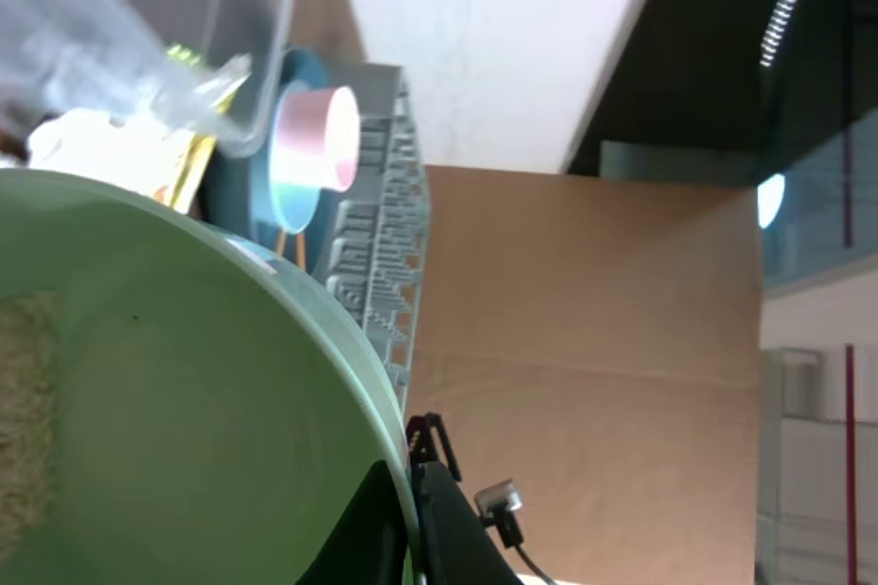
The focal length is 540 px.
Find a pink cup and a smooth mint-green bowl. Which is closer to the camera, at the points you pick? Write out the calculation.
Pink cup: pixel (317, 131), depth ~ 37.0 cm
Smooth mint-green bowl: pixel (231, 417), depth ~ 12.0 cm
Comparison: 12.0 < 37.0
Closer to the camera: smooth mint-green bowl
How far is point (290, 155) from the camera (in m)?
0.382
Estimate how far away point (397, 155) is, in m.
0.748
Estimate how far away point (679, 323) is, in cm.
110.2
